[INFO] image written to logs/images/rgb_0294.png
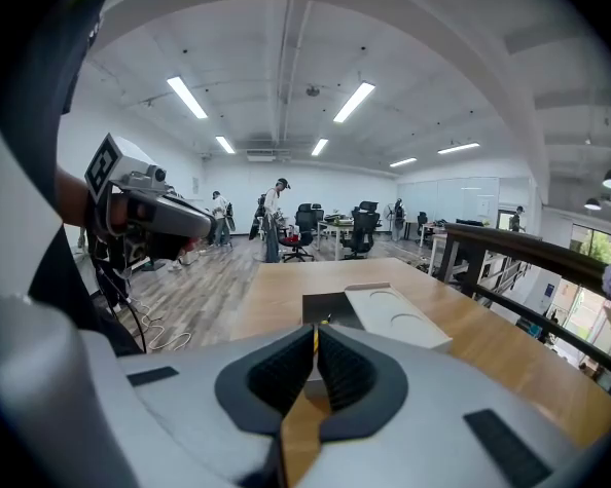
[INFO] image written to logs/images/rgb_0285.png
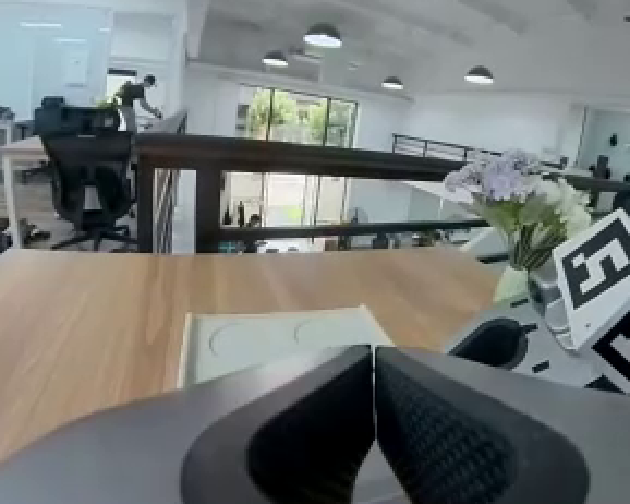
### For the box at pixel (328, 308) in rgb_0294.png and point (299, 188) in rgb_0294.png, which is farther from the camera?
I think point (299, 188) in rgb_0294.png.

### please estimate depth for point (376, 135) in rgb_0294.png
Close to 403 cm.

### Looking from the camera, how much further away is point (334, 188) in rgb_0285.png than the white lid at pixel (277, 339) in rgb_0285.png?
Point (334, 188) in rgb_0285.png sits 439 cm further back.

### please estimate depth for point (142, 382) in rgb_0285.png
Roughly 41 cm from the viewpoint.

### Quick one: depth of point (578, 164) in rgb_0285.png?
About 502 cm.

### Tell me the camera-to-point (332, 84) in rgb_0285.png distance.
Roughly 578 cm.

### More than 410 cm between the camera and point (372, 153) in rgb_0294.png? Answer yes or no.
yes

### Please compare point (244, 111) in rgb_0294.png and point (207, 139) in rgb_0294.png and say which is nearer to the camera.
I'd say point (244, 111) in rgb_0294.png.

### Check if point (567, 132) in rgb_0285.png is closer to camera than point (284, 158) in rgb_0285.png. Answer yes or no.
no

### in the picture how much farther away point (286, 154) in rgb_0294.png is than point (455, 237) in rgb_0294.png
445 cm, approximately.

